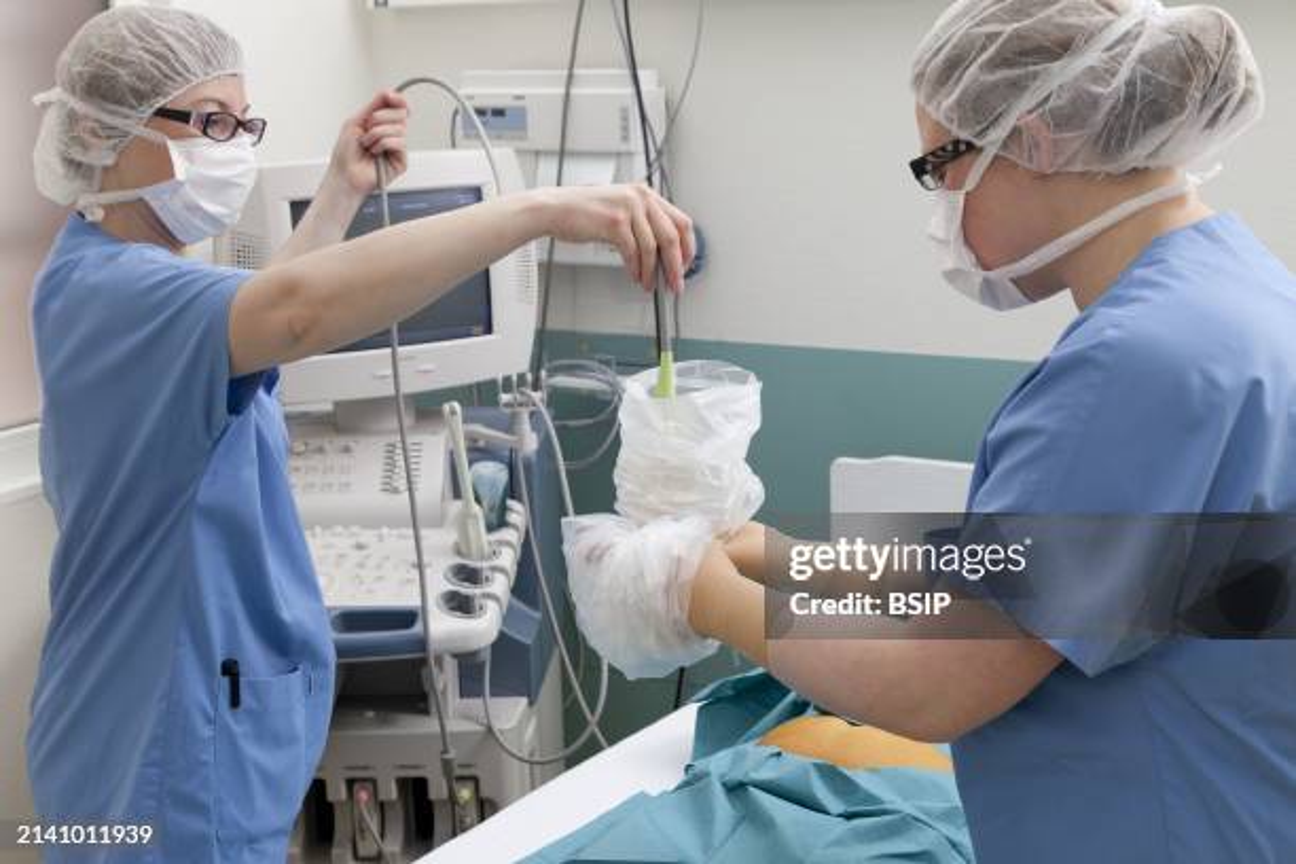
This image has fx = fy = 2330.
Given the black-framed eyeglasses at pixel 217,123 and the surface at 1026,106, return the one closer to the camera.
the surface at 1026,106
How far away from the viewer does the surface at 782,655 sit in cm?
195 cm
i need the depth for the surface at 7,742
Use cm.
293 cm
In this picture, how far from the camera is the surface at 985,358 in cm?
330 cm
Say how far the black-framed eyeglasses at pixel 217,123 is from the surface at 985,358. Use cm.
137 cm
